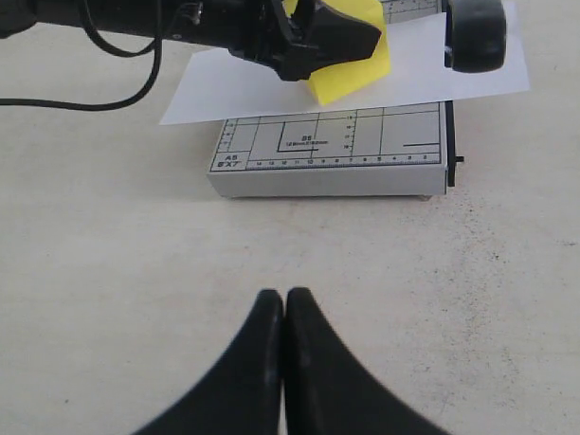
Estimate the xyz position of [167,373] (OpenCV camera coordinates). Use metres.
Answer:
(-0.082, 0.104, 0.318)

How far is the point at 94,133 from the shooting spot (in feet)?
1.636

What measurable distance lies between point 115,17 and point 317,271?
0.206 m

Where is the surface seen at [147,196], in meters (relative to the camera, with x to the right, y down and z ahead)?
(-0.129, -0.019, 0.421)

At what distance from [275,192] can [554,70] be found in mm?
248

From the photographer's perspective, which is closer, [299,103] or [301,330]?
[301,330]

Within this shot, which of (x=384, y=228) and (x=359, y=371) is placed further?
(x=384, y=228)

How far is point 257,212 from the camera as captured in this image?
1.237 ft

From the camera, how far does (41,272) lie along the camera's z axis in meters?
0.401

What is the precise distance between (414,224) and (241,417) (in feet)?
0.933

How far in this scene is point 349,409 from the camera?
6.9cm

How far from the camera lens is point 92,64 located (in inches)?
23.04

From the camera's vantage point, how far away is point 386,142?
33.3cm

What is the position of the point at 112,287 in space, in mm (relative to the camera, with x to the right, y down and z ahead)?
(-140, 55, 372)

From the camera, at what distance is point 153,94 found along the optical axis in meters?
0.513

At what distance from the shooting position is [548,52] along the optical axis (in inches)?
15.50

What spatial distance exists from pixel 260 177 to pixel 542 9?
1.011 feet

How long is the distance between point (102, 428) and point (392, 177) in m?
0.253

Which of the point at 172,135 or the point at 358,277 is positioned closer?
the point at 358,277

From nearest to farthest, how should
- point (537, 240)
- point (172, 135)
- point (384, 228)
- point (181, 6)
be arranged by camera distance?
point (181, 6) < point (537, 240) < point (384, 228) < point (172, 135)

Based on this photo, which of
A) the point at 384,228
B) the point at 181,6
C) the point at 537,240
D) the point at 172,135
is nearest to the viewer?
the point at 181,6

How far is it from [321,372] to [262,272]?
10.41 inches

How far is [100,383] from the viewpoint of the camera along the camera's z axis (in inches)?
12.85
